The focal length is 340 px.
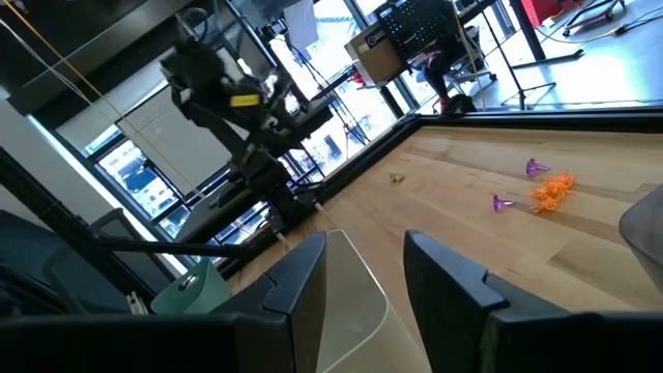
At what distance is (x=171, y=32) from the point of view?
11.212ft

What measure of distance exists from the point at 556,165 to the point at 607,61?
265.1 centimetres

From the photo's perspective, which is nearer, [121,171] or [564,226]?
[564,226]

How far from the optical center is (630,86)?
75.25 inches

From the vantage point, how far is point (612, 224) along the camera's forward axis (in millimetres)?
280

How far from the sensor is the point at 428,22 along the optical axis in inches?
90.31

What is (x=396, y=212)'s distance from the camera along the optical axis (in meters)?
0.53

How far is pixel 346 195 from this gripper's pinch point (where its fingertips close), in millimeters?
617

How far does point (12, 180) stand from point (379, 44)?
2.16 metres

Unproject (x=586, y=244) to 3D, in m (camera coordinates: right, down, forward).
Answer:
(0.209, 0.048, 0.279)

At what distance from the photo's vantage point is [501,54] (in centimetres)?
315.7

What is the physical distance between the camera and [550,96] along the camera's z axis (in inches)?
94.88

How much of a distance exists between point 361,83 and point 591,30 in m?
2.08

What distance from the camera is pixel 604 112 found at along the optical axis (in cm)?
38.0

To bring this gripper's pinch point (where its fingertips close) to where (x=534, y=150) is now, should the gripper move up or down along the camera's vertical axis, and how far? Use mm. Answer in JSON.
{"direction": "up", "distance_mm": 66}

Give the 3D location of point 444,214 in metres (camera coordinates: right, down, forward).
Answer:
(0.141, 0.037, 0.442)

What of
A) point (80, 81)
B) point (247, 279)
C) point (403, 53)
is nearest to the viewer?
point (247, 279)

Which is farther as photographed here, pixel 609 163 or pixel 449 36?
pixel 449 36

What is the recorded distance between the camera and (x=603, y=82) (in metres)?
2.13

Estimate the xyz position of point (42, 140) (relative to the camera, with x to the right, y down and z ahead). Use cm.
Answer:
(-277.1, -43.7, 311.8)

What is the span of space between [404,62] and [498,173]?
2.09m

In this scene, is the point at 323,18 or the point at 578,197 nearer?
the point at 578,197

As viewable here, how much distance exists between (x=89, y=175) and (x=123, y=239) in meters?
3.33

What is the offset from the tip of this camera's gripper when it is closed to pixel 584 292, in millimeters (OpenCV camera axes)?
(174, 60, 139)

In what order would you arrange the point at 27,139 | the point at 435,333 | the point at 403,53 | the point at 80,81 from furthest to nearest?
1. the point at 80,81
2. the point at 27,139
3. the point at 403,53
4. the point at 435,333

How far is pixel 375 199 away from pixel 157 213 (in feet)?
11.60

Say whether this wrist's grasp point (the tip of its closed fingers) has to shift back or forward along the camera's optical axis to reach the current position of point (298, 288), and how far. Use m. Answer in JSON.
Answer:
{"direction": "back", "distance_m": 0.043}
